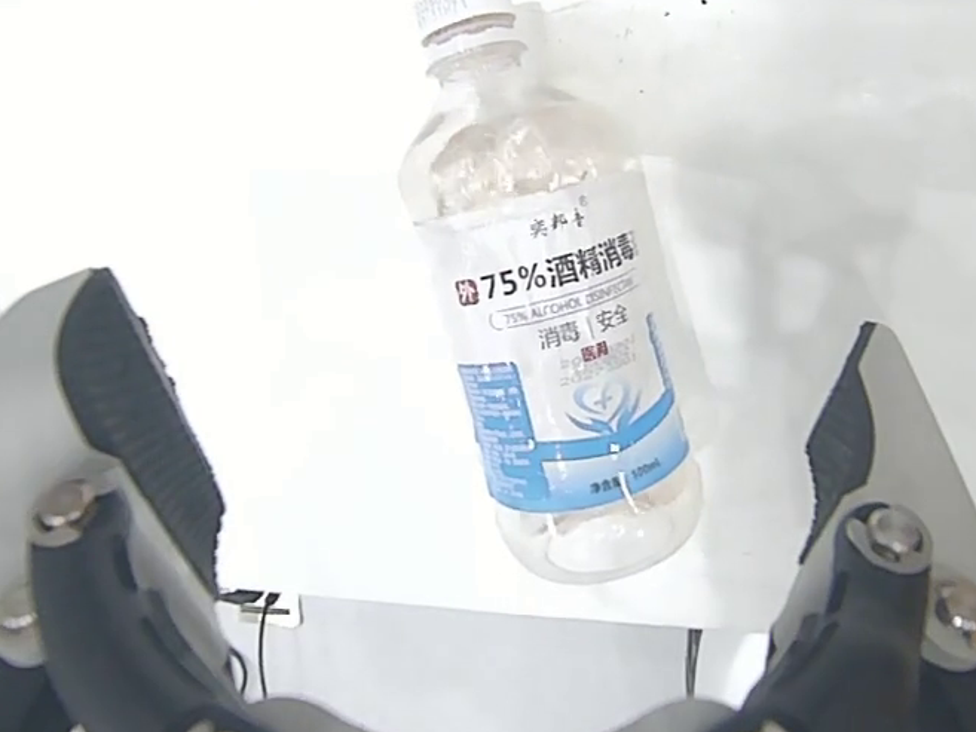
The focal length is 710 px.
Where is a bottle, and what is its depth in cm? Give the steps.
Location: (529, 198)
Edges: (441, 307), (658, 244)
Span in the image = √((658 − 441)² + (307 − 244)²) = 226 px
Real span ≈ 6.4 cm
Distance from the camera = focal length × real span / span in the image = 710 × 6.4 / 226 = 20.1 cm
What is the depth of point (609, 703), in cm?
97.6
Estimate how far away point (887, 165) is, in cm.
22.4
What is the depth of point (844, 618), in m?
0.08
